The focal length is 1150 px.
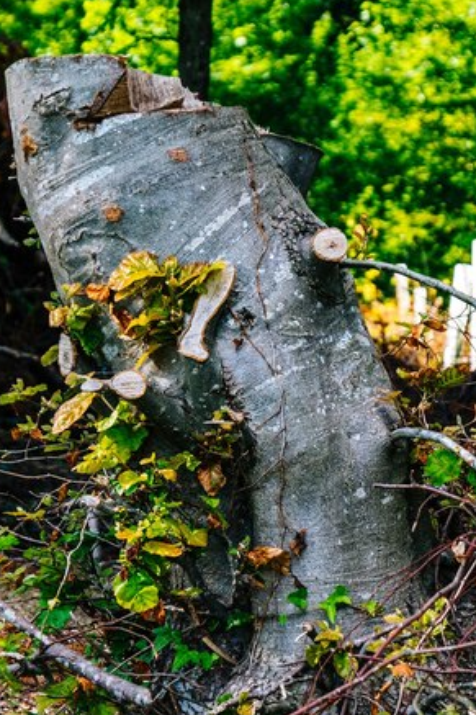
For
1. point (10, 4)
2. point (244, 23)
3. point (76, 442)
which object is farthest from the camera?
point (10, 4)

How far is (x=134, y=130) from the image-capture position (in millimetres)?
3379

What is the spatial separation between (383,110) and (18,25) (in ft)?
14.1

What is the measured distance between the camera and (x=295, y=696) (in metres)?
3.03

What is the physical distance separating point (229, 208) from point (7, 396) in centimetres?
95

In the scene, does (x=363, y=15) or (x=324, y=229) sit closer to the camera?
(x=324, y=229)

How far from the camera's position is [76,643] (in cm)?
364

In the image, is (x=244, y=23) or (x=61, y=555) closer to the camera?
(x=61, y=555)

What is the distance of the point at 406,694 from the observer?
2874 mm

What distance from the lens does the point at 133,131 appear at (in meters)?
3.38

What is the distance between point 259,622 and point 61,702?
25.3 inches

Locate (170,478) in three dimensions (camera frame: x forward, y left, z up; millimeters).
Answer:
(3156, 184, -333)

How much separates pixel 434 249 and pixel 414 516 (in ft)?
25.7

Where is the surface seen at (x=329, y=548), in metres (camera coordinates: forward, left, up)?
(3.15, -0.25, -0.52)

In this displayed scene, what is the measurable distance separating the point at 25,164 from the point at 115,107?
0.32m

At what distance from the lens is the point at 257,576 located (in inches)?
126

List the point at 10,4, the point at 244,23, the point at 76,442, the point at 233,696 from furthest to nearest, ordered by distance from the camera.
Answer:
the point at 10,4 → the point at 244,23 → the point at 76,442 → the point at 233,696

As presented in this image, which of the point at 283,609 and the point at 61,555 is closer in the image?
the point at 283,609

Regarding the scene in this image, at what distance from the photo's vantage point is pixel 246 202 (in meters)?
3.33

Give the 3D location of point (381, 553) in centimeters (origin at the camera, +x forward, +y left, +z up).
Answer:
(316, -40, -54)

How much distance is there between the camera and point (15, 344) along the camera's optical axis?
24.1ft

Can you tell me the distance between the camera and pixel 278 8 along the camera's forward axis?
1111 cm

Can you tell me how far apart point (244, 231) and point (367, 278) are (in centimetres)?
704
